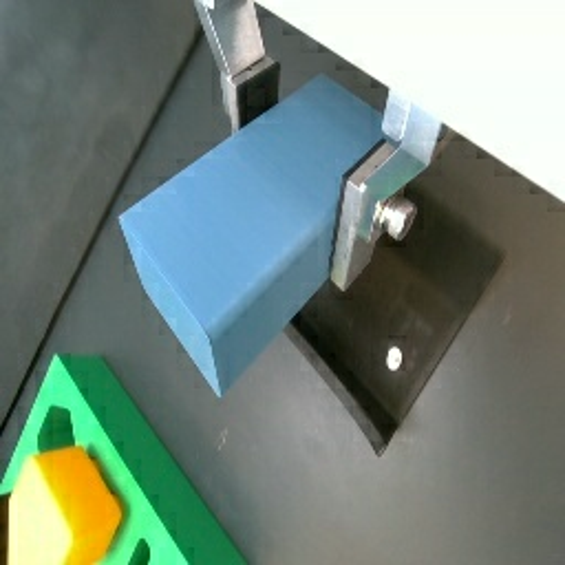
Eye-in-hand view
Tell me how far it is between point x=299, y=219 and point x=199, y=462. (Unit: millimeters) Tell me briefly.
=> Just about 237 millimetres.
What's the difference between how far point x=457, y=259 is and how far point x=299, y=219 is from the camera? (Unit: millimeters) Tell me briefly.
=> The gap is 107 millimetres.
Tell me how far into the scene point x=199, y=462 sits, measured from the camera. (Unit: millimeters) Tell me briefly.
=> Roughly 302 millimetres from the viewpoint.
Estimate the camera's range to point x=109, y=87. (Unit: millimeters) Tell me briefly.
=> About 349 millimetres.
